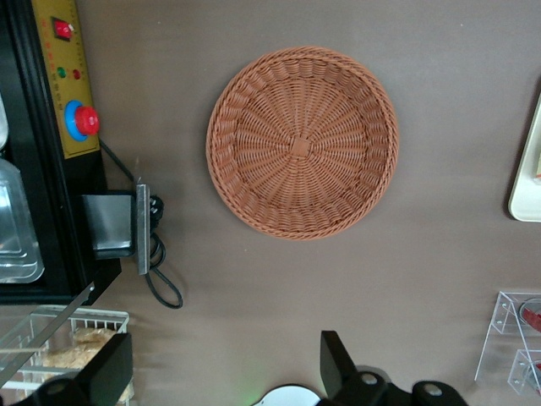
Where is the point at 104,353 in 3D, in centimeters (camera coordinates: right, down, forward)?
(-6.7, 5.8, 12.9)

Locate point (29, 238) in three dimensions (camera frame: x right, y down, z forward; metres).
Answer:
(-0.336, 0.044, 0.449)

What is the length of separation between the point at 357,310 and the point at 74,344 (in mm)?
558

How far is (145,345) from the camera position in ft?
2.232

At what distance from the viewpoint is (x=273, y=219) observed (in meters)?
0.554

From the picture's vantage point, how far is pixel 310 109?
0.520 meters

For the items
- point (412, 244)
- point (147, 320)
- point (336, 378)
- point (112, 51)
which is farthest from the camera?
point (147, 320)

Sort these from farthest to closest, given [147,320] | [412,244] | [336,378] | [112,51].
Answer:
[147,320] > [412,244] > [112,51] > [336,378]

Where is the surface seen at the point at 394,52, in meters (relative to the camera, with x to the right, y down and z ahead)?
(0.190, -0.242, 0.509)

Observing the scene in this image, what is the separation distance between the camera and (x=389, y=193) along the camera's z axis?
57.8 cm

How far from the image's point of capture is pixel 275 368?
696mm

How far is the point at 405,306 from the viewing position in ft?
2.130

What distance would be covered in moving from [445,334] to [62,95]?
0.793 m

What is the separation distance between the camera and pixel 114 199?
20.07 inches

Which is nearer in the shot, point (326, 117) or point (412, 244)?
point (326, 117)

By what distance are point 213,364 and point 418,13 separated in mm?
742

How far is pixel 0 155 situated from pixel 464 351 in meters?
0.873

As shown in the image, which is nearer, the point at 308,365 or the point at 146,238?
the point at 146,238

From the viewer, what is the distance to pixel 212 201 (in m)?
0.583

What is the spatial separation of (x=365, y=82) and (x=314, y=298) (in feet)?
1.315

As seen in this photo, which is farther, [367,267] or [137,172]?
[367,267]

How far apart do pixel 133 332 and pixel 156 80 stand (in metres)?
0.494

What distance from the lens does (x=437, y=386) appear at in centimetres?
10.4
